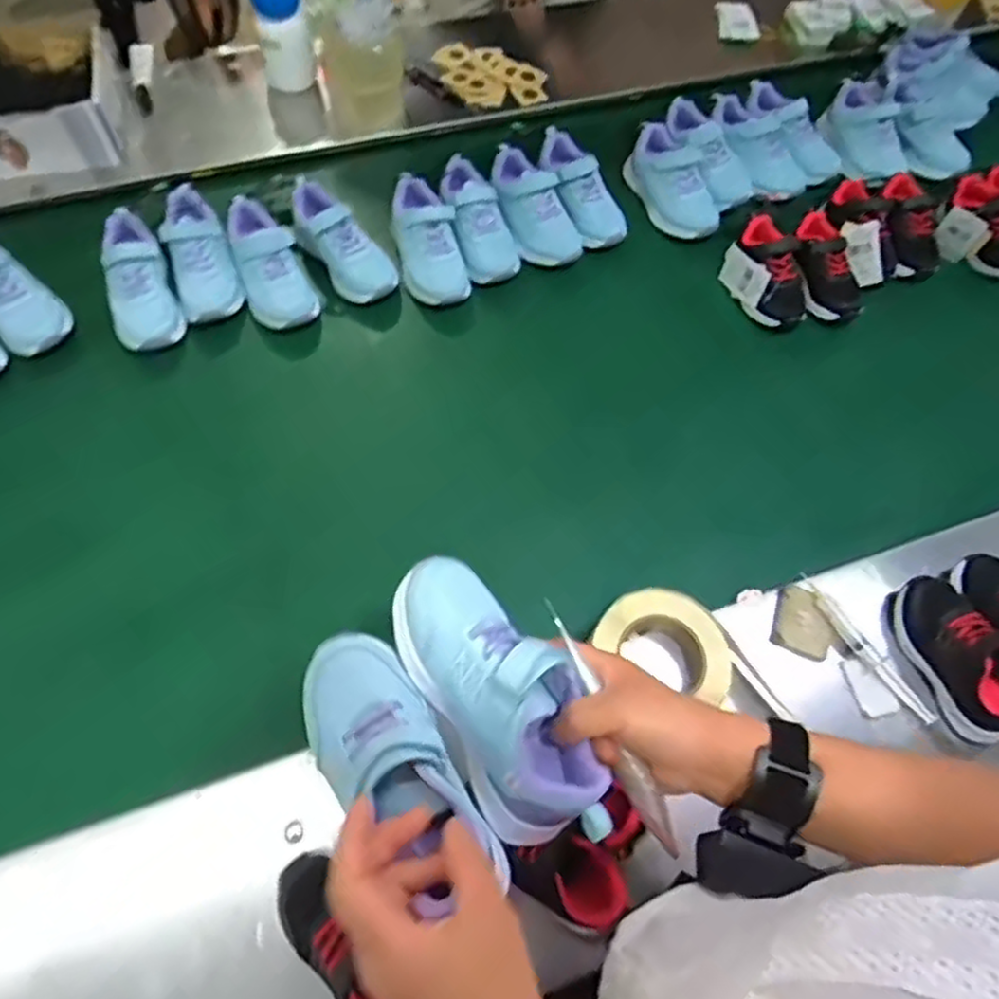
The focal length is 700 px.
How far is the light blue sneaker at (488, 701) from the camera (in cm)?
42.5
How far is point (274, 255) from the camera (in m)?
0.84
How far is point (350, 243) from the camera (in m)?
0.86
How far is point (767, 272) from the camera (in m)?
0.88
